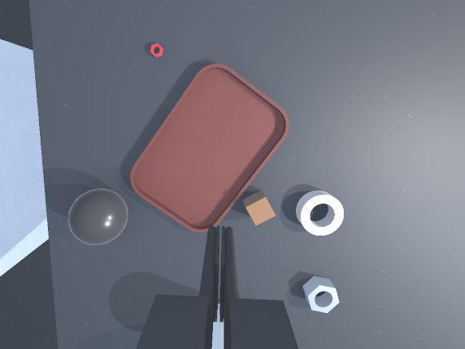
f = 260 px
Is the arm lined up on the tray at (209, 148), give or take 47 mm? Reply YES or NO.

YES

Fingertips to the nut at (155, 46), what's the distance? Roughly is fine.

About 267 mm

State the lateral offset of the roll of tape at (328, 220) with respect to the gripper tips. Roughly is fine.

Right 139 mm

Side of the nut at (323, 299) with respect to the end effector: left or right?

Right

What is the projected distance from the fingertips to the nut at (323, 299) along the approach direction? Roughly is fine.

About 220 mm

How far do I shift left or right to line up with the point at (387, 287)? Roughly is fine.

Right 236 mm

